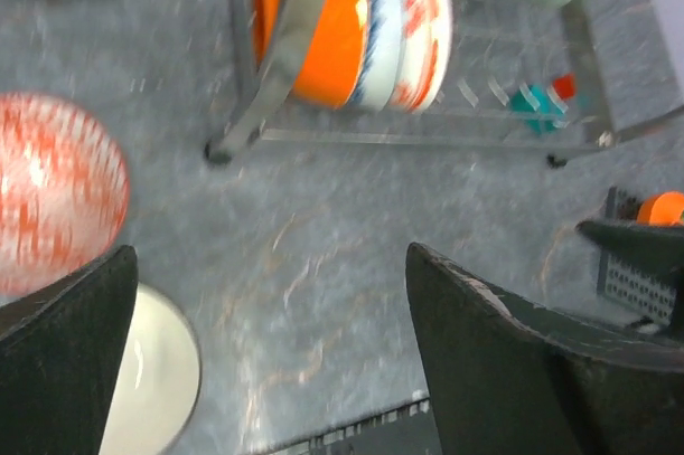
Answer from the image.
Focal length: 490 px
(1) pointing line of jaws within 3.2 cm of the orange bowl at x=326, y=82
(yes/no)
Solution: No
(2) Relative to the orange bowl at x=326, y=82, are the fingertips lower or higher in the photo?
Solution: Lower
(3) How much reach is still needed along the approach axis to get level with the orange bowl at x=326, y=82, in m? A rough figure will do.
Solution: 0.18 m
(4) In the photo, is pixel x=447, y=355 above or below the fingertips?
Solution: Below
